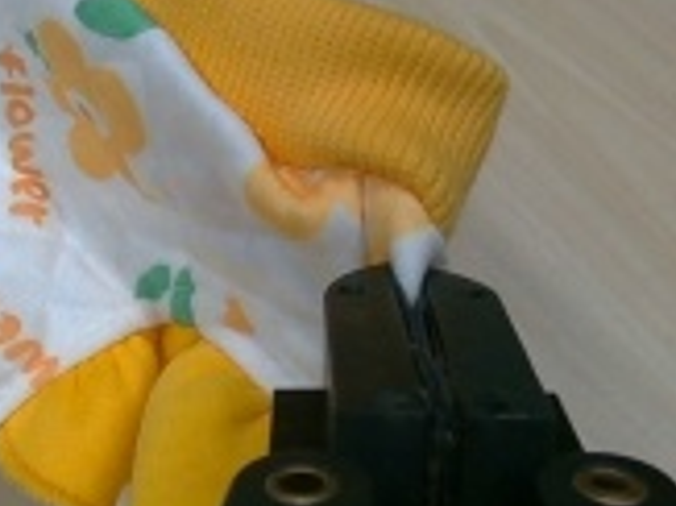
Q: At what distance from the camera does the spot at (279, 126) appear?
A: 9.6 cm.
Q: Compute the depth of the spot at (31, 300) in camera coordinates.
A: 11.9 cm.
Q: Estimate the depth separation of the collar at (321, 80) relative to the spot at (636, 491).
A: 2.4 cm.
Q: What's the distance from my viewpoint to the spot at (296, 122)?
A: 9.5 cm.
